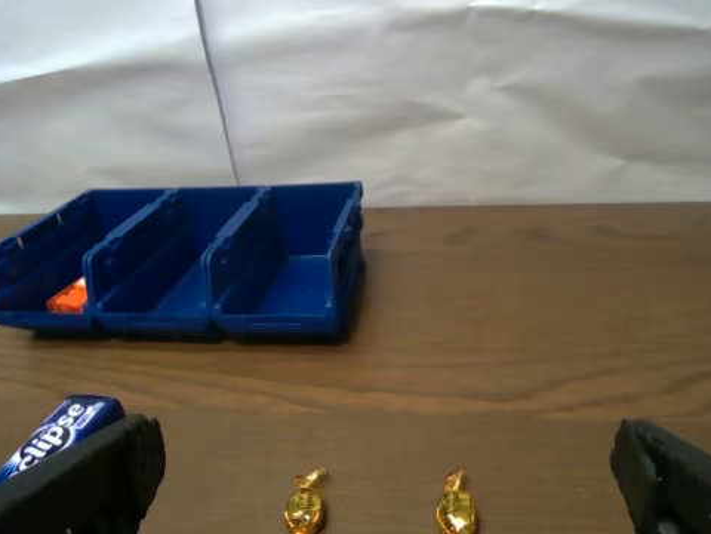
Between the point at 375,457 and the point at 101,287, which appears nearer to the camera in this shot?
the point at 375,457

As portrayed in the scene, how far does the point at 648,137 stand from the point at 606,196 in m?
0.081

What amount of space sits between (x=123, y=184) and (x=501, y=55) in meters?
0.502

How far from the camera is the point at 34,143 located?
0.663 meters

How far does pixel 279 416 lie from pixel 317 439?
1.42 inches

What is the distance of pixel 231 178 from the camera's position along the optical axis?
2.055 ft

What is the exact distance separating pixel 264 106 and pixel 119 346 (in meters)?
0.309

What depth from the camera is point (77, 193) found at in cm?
69.1

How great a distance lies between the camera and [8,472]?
0.929 feet

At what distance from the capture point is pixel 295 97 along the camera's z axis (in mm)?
561

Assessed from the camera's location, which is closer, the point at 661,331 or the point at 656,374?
the point at 656,374

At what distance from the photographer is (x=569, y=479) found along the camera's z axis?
264mm

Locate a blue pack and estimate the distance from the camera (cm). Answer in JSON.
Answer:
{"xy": [52, 436], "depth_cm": 30.2}

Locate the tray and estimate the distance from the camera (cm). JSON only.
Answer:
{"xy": [285, 289], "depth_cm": 46.8}

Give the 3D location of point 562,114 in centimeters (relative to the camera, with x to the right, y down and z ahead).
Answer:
(23.6, -17.3, 53.6)

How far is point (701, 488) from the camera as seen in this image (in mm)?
69

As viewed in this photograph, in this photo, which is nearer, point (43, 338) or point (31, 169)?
point (43, 338)

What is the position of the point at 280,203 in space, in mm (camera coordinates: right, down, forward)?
(-73, -63, 493)

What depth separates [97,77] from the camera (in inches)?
23.35
